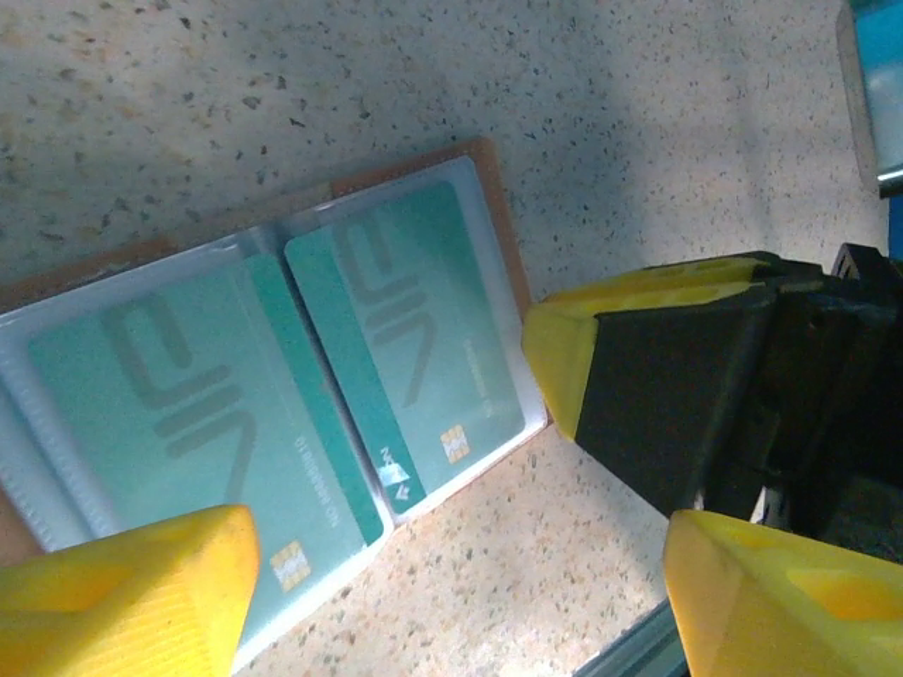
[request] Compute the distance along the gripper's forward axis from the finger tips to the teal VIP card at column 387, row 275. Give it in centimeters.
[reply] Approximately 7.5 cm.
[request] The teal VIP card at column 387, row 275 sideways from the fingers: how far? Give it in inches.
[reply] I'd say 0.8 in left.
